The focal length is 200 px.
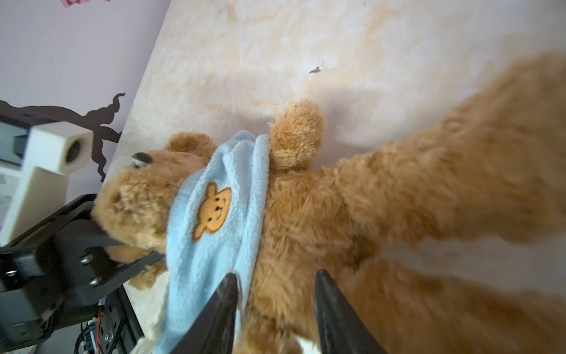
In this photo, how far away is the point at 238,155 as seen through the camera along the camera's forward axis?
0.140 metres

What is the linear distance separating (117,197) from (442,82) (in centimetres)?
26.2

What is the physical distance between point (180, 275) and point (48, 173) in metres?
0.126

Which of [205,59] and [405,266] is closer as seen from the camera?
[405,266]

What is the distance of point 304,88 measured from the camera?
23.0 centimetres

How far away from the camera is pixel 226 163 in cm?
14.1

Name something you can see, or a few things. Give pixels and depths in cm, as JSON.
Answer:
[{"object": "golden-brown curly plush teddy bear", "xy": [306, 229], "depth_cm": 12.1}]

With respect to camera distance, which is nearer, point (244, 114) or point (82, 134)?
point (82, 134)

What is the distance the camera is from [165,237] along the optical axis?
0.491 ft

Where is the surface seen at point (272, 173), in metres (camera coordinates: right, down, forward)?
(-0.002, 0.004, 0.145)

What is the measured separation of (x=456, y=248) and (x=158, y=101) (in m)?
0.535

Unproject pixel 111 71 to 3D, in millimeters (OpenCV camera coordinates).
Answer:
(-447, -247, 545)

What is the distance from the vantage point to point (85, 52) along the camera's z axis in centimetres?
49.9

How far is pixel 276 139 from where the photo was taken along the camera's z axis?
143 mm

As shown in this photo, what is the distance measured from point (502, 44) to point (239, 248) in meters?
0.225

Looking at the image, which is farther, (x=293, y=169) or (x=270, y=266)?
(x=293, y=169)

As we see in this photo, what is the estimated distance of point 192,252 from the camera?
0.131 metres

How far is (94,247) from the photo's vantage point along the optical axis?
16.5 centimetres
